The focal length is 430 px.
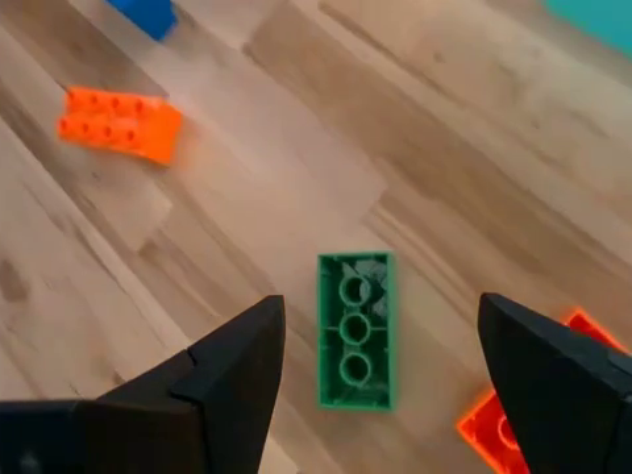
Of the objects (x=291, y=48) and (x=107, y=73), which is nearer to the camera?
(x=291, y=48)

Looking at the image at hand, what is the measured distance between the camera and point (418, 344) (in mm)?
189

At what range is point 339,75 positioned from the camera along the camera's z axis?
21.8 centimetres

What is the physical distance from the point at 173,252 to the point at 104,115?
8.3 cm

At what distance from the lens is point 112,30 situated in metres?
0.28

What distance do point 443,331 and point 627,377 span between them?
0.420 feet

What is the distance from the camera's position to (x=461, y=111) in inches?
7.69

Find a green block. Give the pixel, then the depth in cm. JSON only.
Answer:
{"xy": [354, 332], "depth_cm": 19.2}

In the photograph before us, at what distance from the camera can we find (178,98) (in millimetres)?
250

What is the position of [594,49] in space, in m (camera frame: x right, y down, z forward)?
(0.123, -0.083, 0.179)

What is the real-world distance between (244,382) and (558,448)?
0.06 metres

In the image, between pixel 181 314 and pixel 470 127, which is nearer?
pixel 470 127

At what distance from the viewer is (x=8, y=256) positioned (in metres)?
0.28

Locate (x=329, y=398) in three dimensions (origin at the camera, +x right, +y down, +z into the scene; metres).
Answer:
(0.006, 0.071, 0.189)

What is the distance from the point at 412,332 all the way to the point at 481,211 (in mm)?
63

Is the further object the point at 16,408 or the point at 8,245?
the point at 8,245

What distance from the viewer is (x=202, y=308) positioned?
22.7 cm

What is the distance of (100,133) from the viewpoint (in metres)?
0.24
